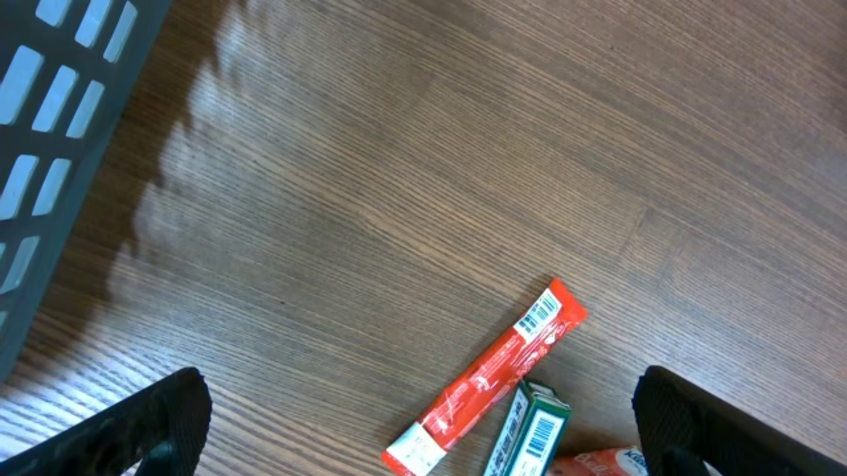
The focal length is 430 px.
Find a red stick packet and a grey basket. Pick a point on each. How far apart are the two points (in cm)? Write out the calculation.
Red stick packet: at (413, 455), depth ≈ 26.1 cm
Grey basket: at (74, 41), depth ≈ 15.6 cm
Difference across the image ≈ 23.8 cm
Depth difference = 26.1 − 15.6 = 10.5 cm
Straight-line distance = √(difference across the image² + depth difference²) = √(23.8² + 10.5²) = 26.0 cm
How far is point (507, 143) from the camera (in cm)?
26.5
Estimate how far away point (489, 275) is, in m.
0.269
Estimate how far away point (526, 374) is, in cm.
27.8
